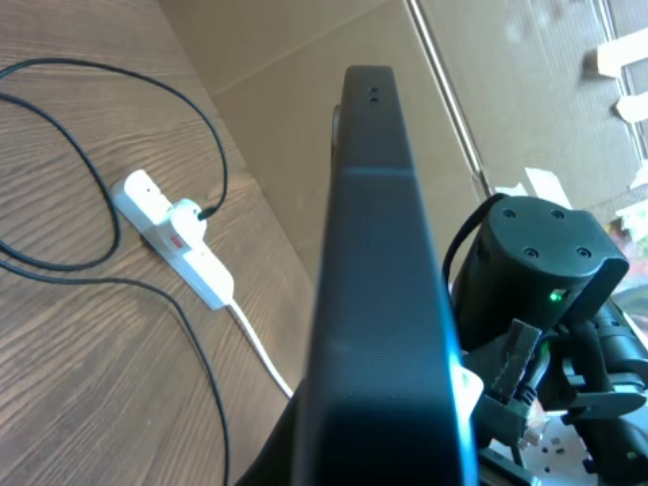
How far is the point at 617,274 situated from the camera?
217 mm

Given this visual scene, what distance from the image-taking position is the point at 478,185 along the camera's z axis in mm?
926

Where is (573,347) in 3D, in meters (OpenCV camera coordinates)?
(0.144, 0.061, 0.249)

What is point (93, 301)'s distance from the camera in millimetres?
415

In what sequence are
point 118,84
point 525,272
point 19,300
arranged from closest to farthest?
point 525,272, point 19,300, point 118,84

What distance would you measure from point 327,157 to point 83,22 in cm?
49.2

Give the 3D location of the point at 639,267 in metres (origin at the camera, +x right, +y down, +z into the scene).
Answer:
(0.704, 0.056, 0.956)

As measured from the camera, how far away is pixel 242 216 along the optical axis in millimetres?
817

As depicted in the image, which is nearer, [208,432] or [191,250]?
[208,432]

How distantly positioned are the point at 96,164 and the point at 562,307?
1.603 ft

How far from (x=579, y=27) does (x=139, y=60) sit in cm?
78.3

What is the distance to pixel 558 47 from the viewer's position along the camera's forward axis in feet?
2.67

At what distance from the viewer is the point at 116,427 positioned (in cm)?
38.2

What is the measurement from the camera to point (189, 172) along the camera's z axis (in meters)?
0.70

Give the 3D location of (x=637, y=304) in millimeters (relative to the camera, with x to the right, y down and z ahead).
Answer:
(726, 142, 989)

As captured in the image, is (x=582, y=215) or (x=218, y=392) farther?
(x=218, y=392)

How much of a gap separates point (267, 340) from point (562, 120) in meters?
0.71

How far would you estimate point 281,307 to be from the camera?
2.652 ft

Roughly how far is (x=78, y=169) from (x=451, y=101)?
68.5 centimetres

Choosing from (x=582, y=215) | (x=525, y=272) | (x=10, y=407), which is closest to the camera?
(x=525, y=272)

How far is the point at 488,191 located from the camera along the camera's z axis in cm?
92.9

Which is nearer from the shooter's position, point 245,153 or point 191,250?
point 191,250
